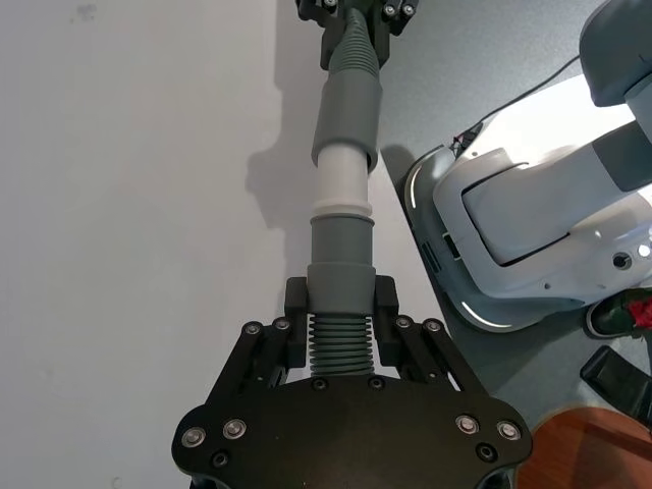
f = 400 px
[request] camera-to-point at (471, 347) minus camera-to-point at (21, 148)? (Unit: centimeters) Just the number.
[reply] 68.3
[request] Checking: how far is the point at (421, 41) from my camera right now? (Unit: centimeters) Just the number.
[reply] 112.6
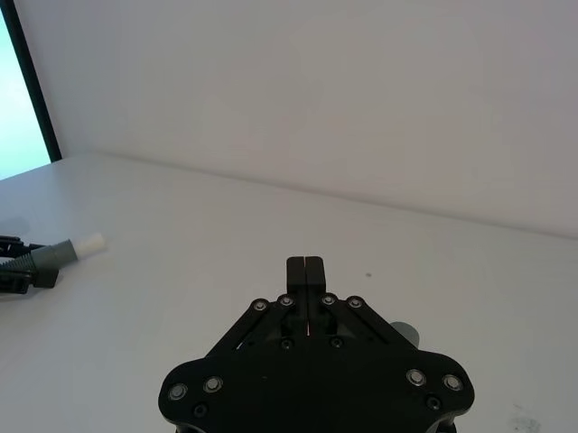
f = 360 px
[request] camera-to-point at (119, 96) minus camera-to-point at (202, 24)? (Unit: centimeters) Just the number.
[reply] 15.8
[request] Checking: how far is the point at (97, 45) from my camera right now? (Unit: centimeters) Just the number.
[reply] 67.0
